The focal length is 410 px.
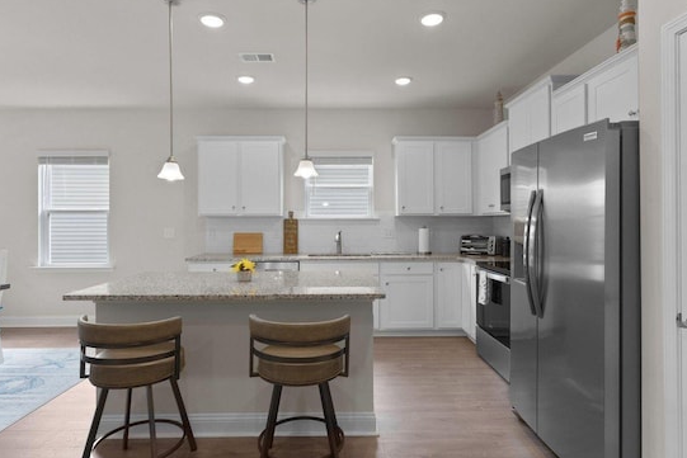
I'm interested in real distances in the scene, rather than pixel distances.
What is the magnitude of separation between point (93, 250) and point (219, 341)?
147 inches

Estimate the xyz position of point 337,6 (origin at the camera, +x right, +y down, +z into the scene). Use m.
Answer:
(-0.04, -1.53, 2.83)

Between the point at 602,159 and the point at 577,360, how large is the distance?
1.00 meters

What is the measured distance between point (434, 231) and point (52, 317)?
502 centimetres

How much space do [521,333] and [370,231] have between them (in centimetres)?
288

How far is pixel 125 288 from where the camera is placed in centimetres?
238

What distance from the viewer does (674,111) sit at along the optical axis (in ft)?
5.62

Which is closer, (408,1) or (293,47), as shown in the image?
(408,1)

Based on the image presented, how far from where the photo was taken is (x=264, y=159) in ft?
16.2

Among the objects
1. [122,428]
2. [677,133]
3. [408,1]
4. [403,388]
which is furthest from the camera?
[403,388]

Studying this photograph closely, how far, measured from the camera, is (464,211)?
16.6 ft

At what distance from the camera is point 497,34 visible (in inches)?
129

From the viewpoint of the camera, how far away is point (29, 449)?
244 centimetres

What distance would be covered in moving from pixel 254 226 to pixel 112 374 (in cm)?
342

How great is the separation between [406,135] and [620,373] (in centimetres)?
394

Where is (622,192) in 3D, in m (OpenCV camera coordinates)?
(1.29, -0.17, 1.93)

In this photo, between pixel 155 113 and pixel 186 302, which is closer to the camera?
pixel 186 302

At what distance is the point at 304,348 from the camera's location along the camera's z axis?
2016mm

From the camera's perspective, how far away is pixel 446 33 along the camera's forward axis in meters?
3.26

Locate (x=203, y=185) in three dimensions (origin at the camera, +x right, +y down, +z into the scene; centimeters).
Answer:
(-167, -52, 494)

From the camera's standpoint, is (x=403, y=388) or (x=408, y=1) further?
(x=403, y=388)

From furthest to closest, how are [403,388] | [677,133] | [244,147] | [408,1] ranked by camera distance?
[244,147] → [403,388] → [408,1] → [677,133]

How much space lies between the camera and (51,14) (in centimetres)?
291
